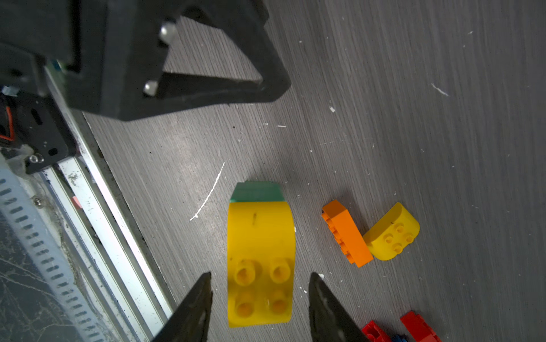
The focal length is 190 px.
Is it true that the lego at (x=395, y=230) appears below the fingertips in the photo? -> No.
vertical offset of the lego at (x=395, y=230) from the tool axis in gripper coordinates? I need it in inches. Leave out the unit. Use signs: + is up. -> -2.3
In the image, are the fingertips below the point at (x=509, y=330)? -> No.
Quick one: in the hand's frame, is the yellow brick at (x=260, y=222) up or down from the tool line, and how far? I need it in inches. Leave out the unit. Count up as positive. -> 1.1
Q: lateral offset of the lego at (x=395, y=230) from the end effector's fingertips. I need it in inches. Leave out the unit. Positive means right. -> 5.7
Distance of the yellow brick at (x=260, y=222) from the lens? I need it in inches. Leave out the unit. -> 3.6
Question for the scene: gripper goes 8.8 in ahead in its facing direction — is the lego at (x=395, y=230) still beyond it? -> No.
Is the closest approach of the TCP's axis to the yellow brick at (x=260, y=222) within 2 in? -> Yes.
